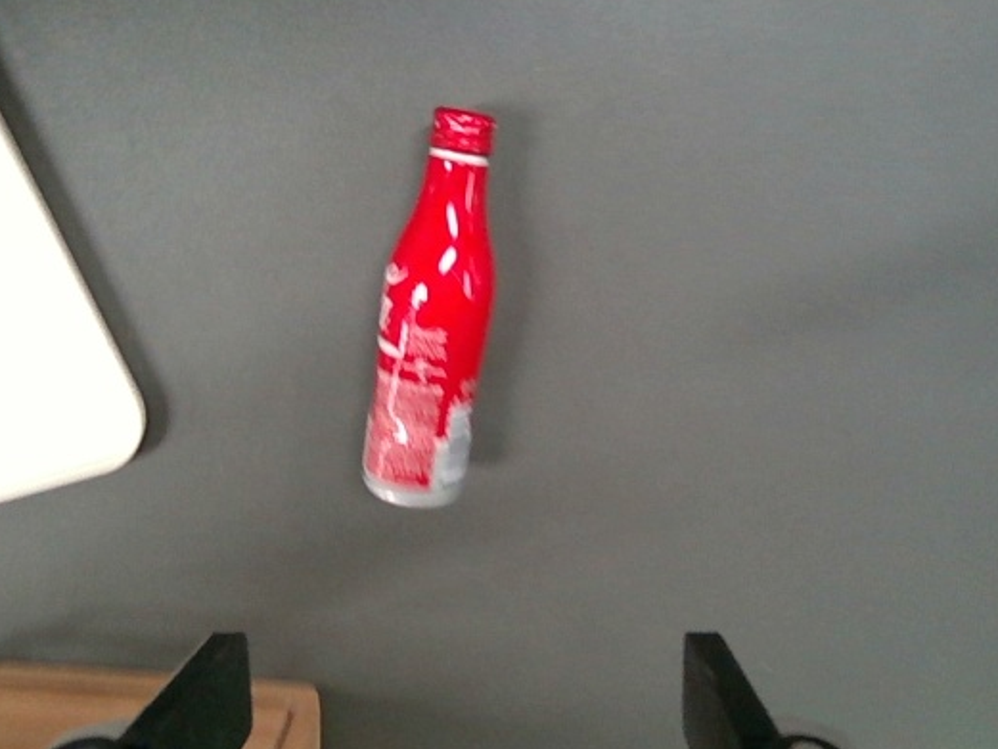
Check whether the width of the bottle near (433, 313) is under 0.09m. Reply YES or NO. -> YES
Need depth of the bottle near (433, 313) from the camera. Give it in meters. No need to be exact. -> 0.33m
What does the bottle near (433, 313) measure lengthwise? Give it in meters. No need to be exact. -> 0.19m
